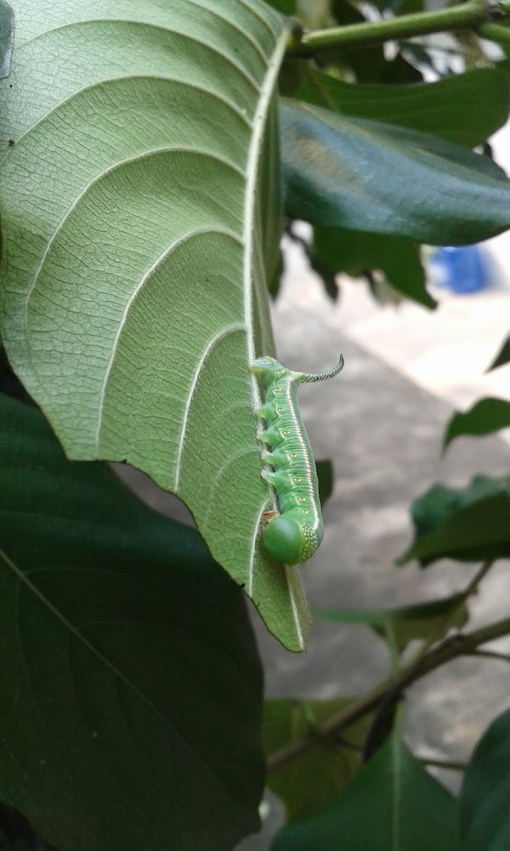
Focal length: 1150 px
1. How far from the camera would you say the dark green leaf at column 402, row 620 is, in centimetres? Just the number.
37.8
